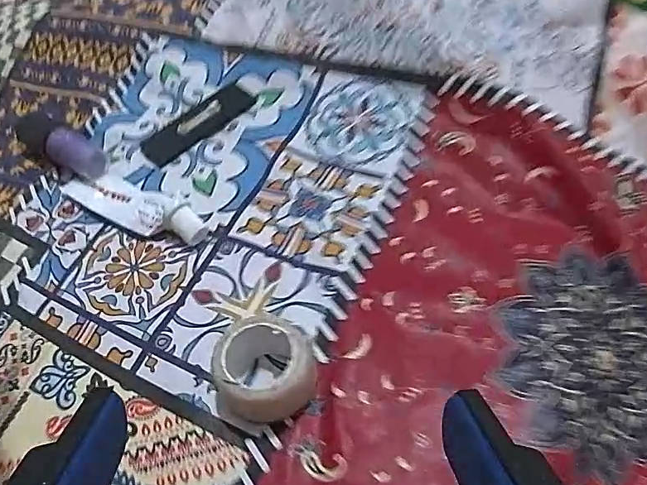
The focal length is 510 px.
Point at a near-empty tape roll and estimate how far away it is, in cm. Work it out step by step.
Pixel: (255, 339)
Edge pixels: (258, 317), (267, 422)
Size in the image = sqrt((267 - 258)^2 + (422 - 317)^2) = 105 px
Real size ≈ 4.0 cm
Depth = focal length * real size / size in the image = 510 * 4.0 / 105 = 19.4 cm
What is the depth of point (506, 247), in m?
0.229
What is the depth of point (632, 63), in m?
0.236
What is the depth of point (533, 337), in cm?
20.2
